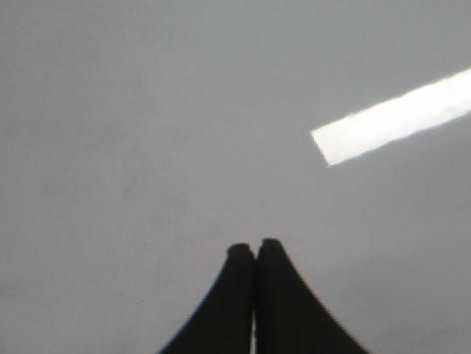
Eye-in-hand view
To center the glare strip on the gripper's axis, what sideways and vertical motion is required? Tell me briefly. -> The offset is 10.3 cm right and 0.3 cm up.
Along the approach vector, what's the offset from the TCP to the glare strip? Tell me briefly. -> 15.7 cm along the approach axis.
